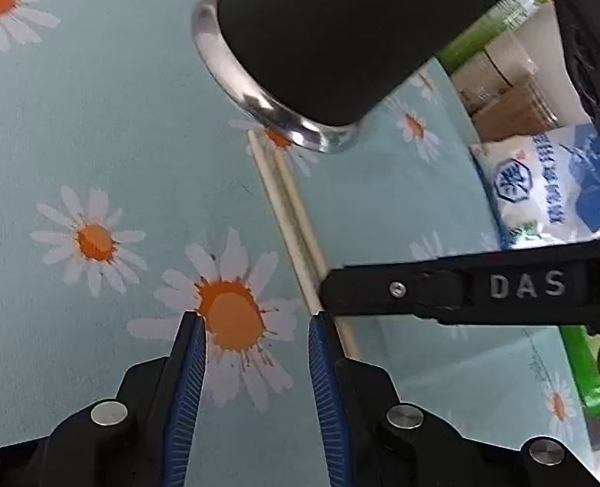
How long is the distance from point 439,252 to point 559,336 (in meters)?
0.178

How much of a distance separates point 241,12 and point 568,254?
183mm

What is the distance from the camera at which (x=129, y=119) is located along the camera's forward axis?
0.557ft

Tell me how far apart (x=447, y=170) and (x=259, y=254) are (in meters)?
0.215

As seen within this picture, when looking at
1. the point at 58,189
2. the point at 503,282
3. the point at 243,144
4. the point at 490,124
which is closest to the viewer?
the point at 503,282

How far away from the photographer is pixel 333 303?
7.30 inches

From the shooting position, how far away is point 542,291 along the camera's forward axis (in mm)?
101

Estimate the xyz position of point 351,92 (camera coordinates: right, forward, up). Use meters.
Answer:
(0.026, 0.222, 0.073)

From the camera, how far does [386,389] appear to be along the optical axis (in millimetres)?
94

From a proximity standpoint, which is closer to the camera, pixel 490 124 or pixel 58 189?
pixel 58 189

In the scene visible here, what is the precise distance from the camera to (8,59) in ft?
0.464

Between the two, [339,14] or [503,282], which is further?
[339,14]

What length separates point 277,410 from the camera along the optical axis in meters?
0.156

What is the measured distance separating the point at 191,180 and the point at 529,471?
151 millimetres

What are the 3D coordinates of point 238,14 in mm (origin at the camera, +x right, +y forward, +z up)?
(-29, 208, 111)

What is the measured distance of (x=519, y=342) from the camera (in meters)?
0.305

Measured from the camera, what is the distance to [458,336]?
0.253 meters

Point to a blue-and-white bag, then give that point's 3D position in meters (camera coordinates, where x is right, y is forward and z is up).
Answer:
(555, 188), at (0.223, 0.367, 0.044)
